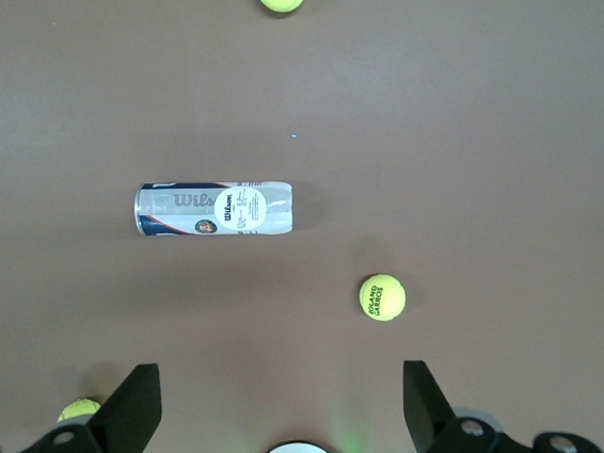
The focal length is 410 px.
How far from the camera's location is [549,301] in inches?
26.35

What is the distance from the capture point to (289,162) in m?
0.61

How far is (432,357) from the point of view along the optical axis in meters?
0.69

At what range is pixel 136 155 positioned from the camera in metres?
0.61

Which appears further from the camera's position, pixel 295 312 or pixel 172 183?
pixel 295 312

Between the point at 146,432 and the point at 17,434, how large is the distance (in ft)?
2.53

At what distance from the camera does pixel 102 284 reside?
2.146 ft

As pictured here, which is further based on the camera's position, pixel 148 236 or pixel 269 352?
pixel 269 352

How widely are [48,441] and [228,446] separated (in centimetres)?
70.4

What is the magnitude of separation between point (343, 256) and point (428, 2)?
0.39m

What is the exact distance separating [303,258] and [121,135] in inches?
12.87

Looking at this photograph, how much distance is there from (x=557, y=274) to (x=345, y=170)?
388mm

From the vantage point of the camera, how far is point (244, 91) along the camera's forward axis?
59.2cm

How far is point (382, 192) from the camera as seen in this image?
62.6 centimetres

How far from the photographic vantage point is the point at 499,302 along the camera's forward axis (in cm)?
66.9

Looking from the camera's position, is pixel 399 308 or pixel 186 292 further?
pixel 186 292

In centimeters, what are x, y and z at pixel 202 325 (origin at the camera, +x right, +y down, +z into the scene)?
(-16.1, 16.0, 67.2)

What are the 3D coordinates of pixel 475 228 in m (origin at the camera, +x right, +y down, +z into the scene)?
(0.272, 0.003, 0.640)

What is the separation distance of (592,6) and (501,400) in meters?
0.64

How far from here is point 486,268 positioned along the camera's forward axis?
25.79 inches

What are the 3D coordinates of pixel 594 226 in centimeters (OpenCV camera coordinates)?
(46.6, 0.0, 64.2)
